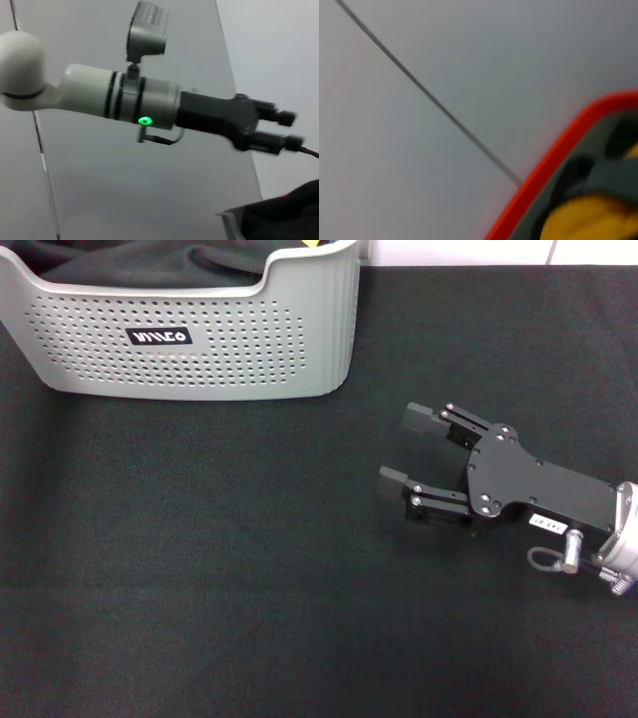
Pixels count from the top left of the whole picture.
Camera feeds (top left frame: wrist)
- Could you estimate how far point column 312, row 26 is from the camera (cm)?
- Around 67.2 cm.
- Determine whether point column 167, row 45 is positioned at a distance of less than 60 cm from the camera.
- No.
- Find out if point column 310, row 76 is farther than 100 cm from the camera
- No.
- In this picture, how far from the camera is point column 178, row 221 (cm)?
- Around 70.6 cm.
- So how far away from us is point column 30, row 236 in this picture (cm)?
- Around 59.8 cm.
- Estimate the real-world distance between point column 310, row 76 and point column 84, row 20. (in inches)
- Around 14.7 in.
